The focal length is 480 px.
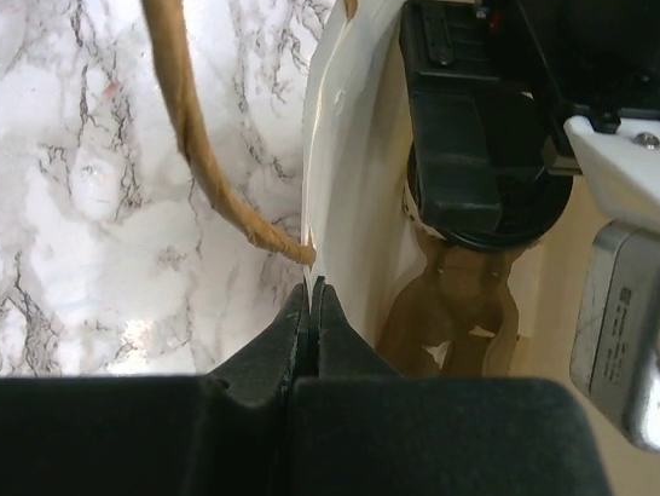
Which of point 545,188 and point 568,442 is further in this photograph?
point 545,188

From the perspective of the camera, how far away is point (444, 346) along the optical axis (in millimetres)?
323

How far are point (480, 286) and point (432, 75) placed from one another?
19.9 cm

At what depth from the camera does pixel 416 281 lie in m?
0.335

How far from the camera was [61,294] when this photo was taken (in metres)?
0.269

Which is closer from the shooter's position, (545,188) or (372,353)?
(372,353)

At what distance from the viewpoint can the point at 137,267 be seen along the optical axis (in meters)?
0.288

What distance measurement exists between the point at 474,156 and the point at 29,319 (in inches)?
9.92

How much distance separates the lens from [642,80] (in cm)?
12.2

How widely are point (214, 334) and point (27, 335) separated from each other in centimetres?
10.5

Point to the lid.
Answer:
[499, 230]

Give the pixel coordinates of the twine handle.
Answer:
(180,99)

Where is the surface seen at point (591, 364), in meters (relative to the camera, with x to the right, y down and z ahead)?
(0.058, 0.026, 0.105)

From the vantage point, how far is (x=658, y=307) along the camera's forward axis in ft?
0.285

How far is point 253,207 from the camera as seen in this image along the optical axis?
32.2 cm

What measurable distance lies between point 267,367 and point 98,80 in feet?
0.840

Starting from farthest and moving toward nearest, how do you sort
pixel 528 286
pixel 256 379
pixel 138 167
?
pixel 528 286 > pixel 138 167 > pixel 256 379

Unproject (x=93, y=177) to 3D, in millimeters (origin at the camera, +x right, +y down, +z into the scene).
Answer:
(-138, -41, 275)

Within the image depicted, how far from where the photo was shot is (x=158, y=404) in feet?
0.110
